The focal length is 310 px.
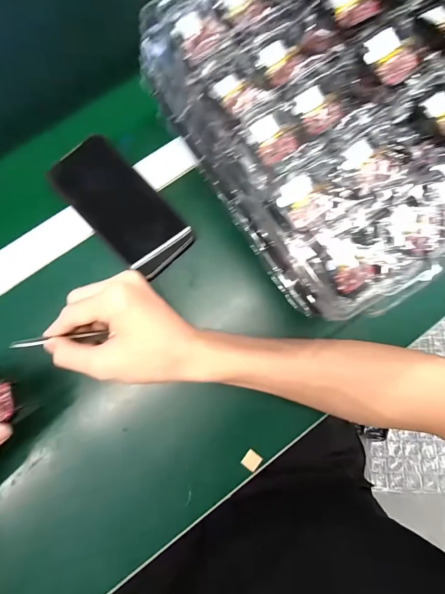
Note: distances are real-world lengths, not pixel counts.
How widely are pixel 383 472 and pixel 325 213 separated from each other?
1.03 m

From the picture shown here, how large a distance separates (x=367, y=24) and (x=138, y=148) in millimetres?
285

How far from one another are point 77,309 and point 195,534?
384 mm

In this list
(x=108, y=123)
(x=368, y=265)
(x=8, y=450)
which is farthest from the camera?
(x=108, y=123)

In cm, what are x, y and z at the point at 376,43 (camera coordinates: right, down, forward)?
(11.1, -18.4, 22.3)

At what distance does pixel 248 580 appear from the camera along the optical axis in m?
0.42

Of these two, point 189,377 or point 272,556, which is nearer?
point 189,377

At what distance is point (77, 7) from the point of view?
616 mm

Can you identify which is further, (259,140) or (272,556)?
(272,556)

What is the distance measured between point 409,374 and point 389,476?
35.75 inches

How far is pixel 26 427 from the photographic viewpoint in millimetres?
314

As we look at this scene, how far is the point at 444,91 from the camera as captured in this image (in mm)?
224

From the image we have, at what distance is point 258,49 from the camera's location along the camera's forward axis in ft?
0.79

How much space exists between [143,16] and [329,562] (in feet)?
2.09

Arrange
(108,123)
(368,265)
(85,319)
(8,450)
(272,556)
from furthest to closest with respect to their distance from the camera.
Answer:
(272,556) → (108,123) → (8,450) → (85,319) → (368,265)

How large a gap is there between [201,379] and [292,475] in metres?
0.32

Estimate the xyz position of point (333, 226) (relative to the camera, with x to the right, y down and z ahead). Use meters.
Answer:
(0.081, -0.051, 0.224)

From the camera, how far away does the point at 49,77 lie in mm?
671

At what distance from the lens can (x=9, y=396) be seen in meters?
0.25

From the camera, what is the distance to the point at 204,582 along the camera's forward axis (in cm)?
41.0

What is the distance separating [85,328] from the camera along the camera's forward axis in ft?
0.92

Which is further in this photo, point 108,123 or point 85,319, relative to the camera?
point 108,123

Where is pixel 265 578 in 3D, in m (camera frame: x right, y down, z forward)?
(0.058, 0.383, 0.419)
